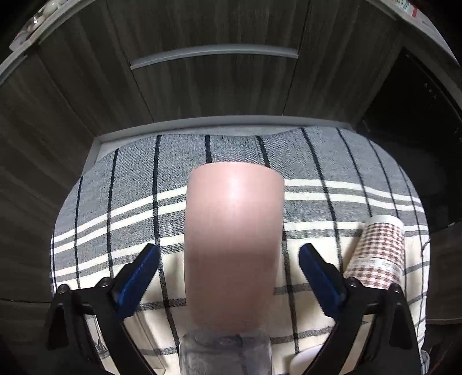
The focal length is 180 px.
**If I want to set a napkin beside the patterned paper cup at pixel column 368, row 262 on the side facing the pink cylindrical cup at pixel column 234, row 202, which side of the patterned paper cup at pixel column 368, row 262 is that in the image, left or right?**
left

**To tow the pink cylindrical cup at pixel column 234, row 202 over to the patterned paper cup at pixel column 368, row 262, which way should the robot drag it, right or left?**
right

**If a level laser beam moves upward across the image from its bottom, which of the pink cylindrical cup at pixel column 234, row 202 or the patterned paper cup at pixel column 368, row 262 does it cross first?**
the patterned paper cup

